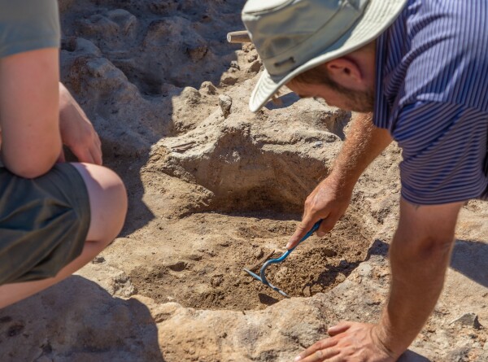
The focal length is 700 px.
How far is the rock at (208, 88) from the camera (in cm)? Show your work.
Endpoints: (201, 83), (216, 91)
Actual span ≈ 9.2 cm
Span in the image = √((216 − 201)² + (91 − 83)²) = 17 px
Depth = focal length × actual span ÷ span in the image = 700 × 9.2 ÷ 17 = 378.8 cm
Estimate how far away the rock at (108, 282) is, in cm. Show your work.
Endpoints: (85, 266), (134, 294)
Actual span ≈ 19.3 cm
Span in the image = √((134 − 85)² + (294 − 266)²) = 56 px
Depth = focal length × actual span ÷ span in the image = 700 × 19.3 ÷ 56 = 241.2 cm
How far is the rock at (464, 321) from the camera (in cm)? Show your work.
Endpoints: (451, 321), (481, 326)
Actual span ≈ 9.4 cm
Span in the image = √((481 − 451)² + (326 − 321)²) = 30 px
Depth = focal length × actual span ÷ span in the image = 700 × 9.4 ÷ 30 = 219.3 cm
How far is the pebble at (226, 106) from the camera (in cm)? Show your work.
Endpoints: (225, 94), (225, 118)
Actual span ≈ 11.1 cm
Span in the image = 118 − 94 = 24 px
Depth = focal length × actual span ÷ span in the image = 700 × 11.1 ÷ 24 = 323.8 cm
